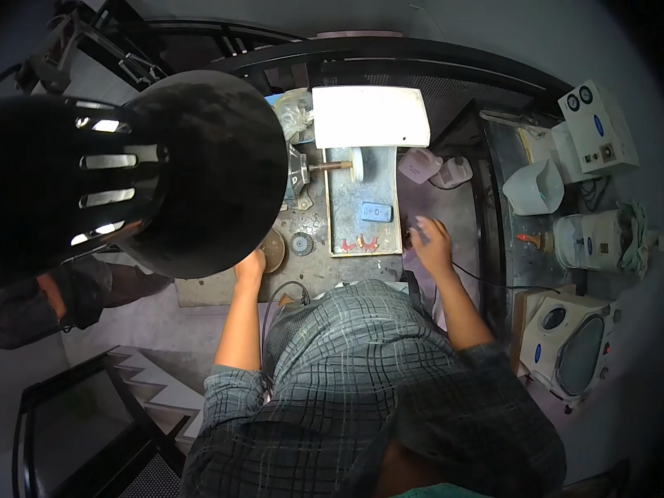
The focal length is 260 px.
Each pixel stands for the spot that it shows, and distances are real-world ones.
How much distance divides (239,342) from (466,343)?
440 mm

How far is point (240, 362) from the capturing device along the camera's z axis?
0.41m

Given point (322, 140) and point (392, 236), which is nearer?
point (322, 140)

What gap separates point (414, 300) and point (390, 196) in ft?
1.06

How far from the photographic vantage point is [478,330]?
0.42 m

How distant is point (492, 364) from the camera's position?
0.37 m

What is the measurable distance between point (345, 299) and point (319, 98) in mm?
346

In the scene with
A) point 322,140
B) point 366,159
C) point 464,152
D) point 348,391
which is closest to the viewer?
point 348,391

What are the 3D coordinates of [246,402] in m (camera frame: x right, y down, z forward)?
(-0.132, 0.243, 0.334)

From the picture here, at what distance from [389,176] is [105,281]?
45.04 inches

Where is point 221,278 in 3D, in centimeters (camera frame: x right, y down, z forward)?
(-32.5, 8.5, 70.3)

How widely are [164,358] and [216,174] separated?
182.5cm

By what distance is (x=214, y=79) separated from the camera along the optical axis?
0.423ft

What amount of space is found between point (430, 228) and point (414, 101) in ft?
0.94

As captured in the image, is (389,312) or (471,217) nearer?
(389,312)

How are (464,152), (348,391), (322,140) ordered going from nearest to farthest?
(348,391) < (322,140) < (464,152)

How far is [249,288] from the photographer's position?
49.6cm

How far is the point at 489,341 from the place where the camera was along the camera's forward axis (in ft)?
1.34

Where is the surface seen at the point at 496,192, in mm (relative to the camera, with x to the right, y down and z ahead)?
(557, -194, 717)

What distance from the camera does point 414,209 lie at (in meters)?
1.54

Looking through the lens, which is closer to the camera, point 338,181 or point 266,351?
point 266,351

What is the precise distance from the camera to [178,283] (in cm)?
69.6

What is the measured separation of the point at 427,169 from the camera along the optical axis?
1209 millimetres
